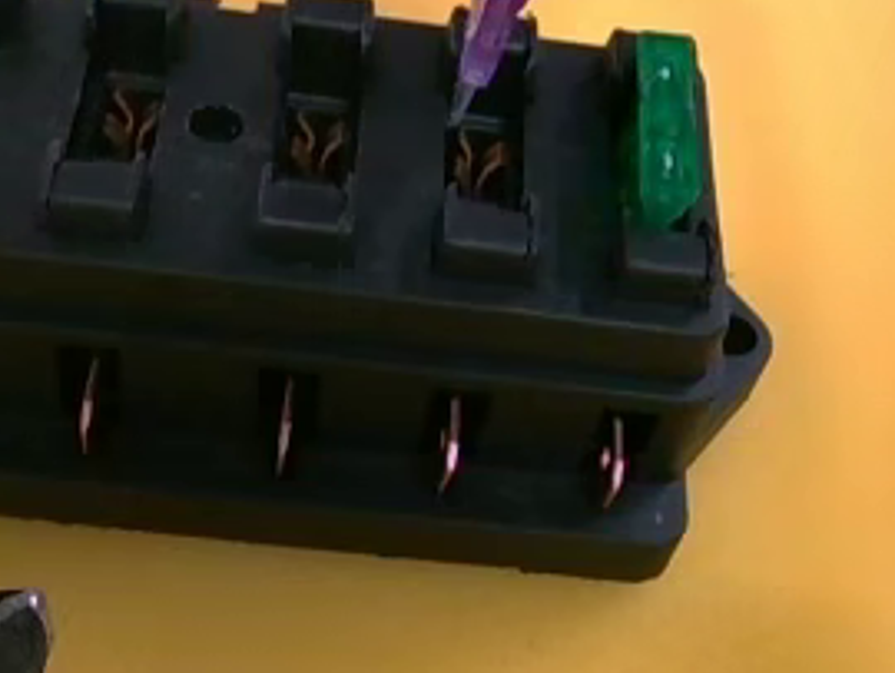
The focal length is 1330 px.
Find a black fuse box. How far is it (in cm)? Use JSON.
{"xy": [203, 266], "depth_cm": 11.3}
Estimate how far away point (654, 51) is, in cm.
12.5
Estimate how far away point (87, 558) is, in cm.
13.1
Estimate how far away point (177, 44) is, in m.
0.12
